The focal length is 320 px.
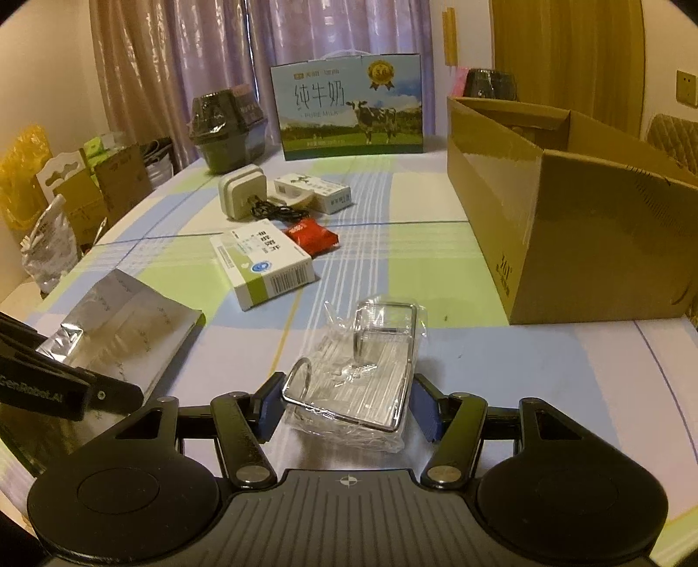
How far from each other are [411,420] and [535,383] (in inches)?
3.48

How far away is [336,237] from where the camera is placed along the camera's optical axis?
1.070 feet

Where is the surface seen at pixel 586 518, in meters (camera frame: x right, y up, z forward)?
(0.042, -0.038, 0.035)

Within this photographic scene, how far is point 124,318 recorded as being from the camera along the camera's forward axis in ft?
0.607

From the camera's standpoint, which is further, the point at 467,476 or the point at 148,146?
the point at 148,146

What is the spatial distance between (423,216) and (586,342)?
232 mm

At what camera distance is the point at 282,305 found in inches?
10.53

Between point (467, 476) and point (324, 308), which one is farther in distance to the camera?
point (324, 308)

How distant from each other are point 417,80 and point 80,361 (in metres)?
0.608

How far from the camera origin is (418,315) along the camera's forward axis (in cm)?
15.2

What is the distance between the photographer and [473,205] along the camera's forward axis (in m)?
0.322

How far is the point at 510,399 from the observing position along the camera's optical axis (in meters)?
0.175

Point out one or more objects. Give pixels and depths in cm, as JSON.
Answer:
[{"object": "dark pot", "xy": [223, 131], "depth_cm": 52.0}, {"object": "white charger", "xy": [242, 190], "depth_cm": 38.2}, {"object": "open cardboard box", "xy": [567, 227], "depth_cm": 16.5}, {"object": "milk carton", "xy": [349, 109], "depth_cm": 52.4}, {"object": "red packet", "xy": [312, 236], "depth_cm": 31.9}, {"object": "white-green medicine box", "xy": [262, 266], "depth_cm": 27.0}]

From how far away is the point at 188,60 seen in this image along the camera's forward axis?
1154 millimetres

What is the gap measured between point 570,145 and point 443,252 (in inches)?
13.16

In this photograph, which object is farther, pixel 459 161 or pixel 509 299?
pixel 459 161

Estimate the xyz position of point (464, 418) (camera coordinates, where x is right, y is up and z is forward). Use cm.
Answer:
(3.2, -3.2, 8.0)

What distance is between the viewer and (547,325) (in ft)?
0.706
